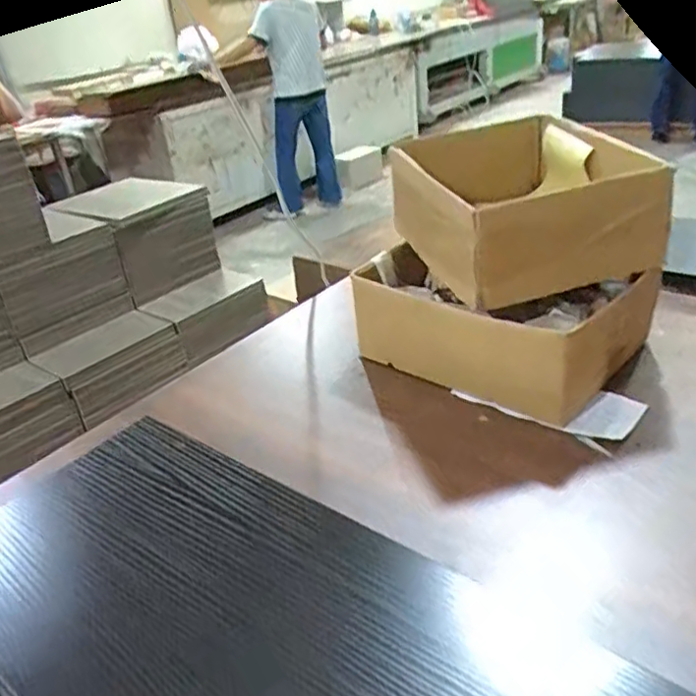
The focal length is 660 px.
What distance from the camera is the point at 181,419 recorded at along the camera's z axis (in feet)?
2.82

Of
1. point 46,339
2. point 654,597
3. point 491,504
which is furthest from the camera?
point 46,339

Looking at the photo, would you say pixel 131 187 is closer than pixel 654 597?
No

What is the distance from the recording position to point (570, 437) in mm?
735

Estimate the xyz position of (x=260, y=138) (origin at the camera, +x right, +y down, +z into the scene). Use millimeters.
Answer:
(-372, -888, 2792)

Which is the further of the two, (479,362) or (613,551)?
(479,362)

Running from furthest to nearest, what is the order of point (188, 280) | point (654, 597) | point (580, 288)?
point (188, 280), point (580, 288), point (654, 597)

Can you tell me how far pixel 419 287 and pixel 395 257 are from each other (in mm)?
52

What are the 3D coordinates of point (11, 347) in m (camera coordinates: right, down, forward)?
(-0.753, -0.001, 1.475)

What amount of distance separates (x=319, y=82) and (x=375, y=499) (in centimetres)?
239.0

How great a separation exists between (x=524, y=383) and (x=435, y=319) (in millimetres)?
133

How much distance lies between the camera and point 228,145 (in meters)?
2.77

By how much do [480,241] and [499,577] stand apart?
328 millimetres

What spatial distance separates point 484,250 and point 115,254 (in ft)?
3.78

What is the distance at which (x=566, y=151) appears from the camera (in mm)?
883

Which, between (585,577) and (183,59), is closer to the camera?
(585,577)

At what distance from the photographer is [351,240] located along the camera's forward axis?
2.83m

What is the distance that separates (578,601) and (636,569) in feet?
0.21

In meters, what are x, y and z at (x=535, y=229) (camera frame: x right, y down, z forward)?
(0.191, -0.121, 0.674)

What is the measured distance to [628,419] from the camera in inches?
28.36

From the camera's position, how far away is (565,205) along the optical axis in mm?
668

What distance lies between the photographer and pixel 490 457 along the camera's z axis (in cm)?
75.2

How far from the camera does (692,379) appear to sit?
76.7 centimetres
